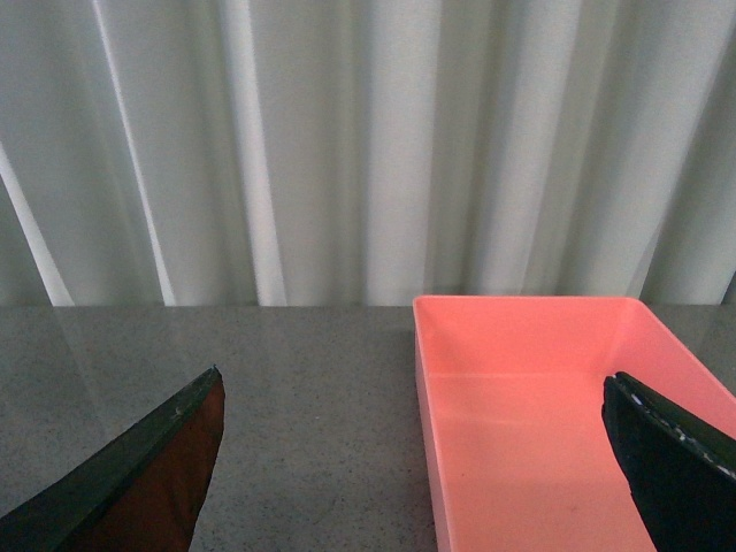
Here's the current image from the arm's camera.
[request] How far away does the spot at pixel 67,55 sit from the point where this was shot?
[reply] 53.0cm, roughly.
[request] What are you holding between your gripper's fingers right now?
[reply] Nothing; the fingers are apart with no object between them.
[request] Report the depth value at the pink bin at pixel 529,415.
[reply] Roughly 48.3cm from the viewpoint.
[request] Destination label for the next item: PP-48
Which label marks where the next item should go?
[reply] PP-48
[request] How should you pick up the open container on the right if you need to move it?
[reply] Grip it by one of its upper rims and lift it slowly, keeping it level.
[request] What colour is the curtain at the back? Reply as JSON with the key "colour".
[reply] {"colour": "light grey"}
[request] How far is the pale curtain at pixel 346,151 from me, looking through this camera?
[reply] The camera is 59.7cm from the pale curtain at pixel 346,151.
